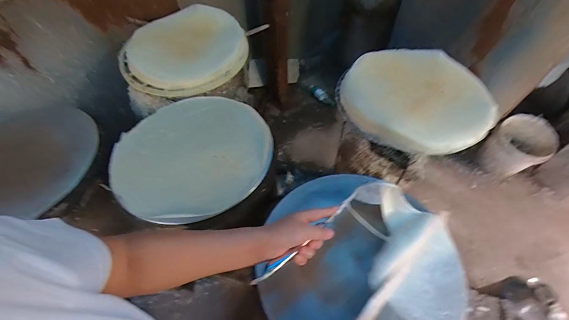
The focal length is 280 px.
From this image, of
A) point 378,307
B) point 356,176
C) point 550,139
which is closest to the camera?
point 378,307

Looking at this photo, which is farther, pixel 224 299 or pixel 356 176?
pixel 224 299

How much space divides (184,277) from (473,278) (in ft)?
4.634

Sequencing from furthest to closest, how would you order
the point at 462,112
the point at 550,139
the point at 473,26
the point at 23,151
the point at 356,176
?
the point at 550,139, the point at 473,26, the point at 23,151, the point at 462,112, the point at 356,176

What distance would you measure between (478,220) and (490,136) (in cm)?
48.0

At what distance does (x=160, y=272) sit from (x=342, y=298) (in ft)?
0.990

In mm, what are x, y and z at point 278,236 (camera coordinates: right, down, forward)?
(-9, 114, 412)

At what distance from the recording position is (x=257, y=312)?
1180mm

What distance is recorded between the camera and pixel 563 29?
1.099 meters

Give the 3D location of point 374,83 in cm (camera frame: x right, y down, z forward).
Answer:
(24.3, -20.9, 74.8)

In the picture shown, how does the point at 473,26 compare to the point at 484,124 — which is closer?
the point at 484,124

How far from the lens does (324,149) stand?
1682 mm

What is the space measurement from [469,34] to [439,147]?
88.8cm

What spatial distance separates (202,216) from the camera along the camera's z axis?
56.1 centimetres

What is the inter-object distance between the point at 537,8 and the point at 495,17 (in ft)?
0.416

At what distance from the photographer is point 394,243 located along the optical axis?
50.9 cm

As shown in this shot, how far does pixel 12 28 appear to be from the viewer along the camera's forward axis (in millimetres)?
1104

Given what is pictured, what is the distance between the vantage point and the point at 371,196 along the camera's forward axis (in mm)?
579

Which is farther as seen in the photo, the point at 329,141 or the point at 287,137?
the point at 287,137

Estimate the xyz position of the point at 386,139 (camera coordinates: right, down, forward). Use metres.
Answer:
(0.253, -0.052, 0.684)

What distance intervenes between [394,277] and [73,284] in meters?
0.451

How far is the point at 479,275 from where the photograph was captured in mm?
1290

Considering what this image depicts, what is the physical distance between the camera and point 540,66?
1207 millimetres
